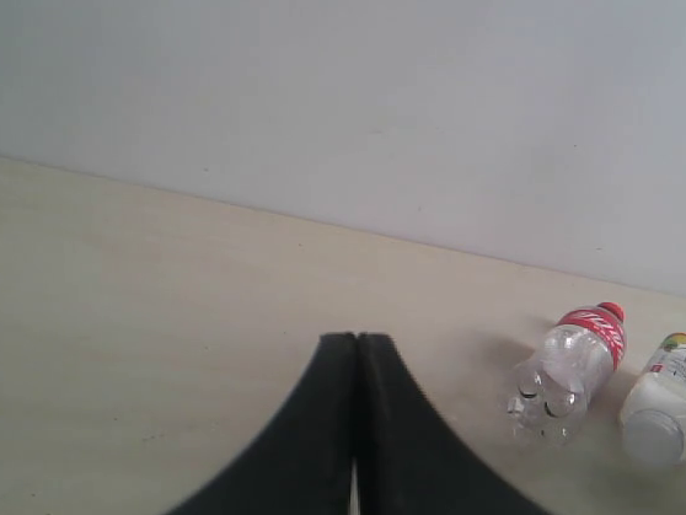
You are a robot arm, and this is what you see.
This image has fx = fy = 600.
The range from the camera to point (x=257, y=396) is 43.7 centimetres.
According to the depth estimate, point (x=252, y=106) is 64.3 centimetres from the camera.
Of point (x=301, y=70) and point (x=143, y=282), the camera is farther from point (x=301, y=70).
